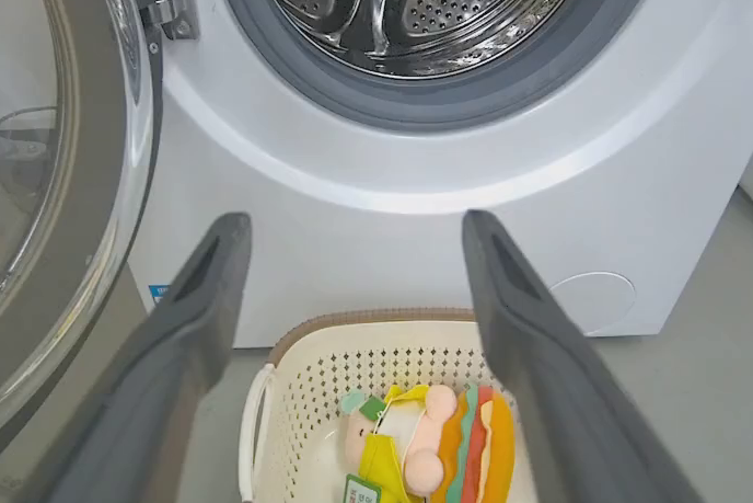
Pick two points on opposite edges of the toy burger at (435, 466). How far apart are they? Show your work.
Physical span ≈ 15.2 cm
Opposite edges: (349, 466), (512, 466)
Span in pixels = 512 − 349 = 163 px
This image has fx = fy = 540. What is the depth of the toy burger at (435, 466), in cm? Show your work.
Distance = focal length × physical span ÷ span in pixels = 540 × 15.2 ÷ 163 = 50.4 cm
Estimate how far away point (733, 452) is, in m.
0.557
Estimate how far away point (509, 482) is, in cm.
48.1
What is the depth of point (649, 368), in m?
0.644
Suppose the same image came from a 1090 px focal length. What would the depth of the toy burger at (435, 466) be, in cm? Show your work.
Distance = focal length × physical span ÷ span in pixels = 1090 × 15.2 ÷ 163 = 101.6 cm
